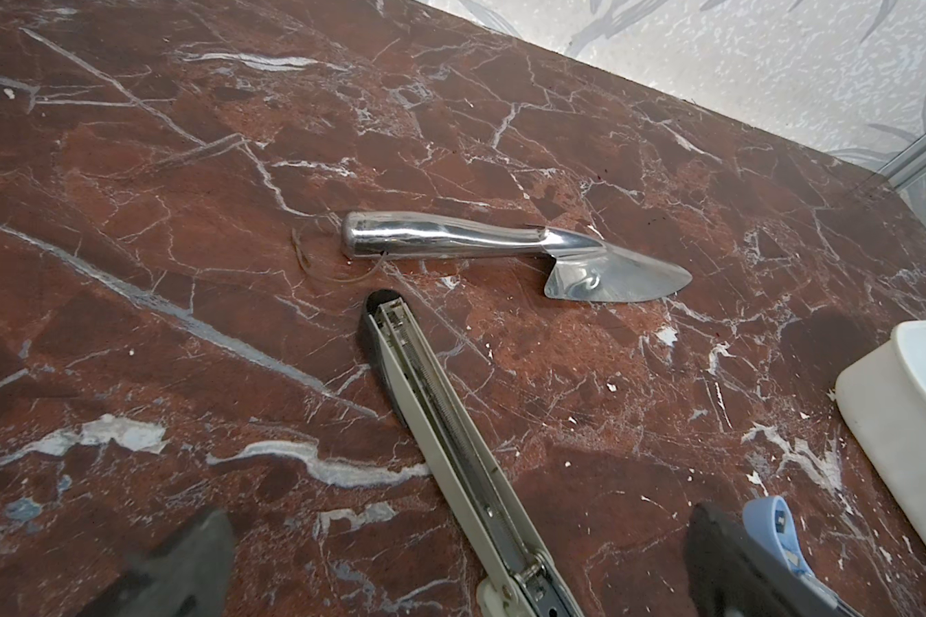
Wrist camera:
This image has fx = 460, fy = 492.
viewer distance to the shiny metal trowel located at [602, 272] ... 34cm
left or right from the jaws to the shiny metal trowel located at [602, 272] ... right
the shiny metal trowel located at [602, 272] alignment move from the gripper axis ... 11cm right, 7cm down
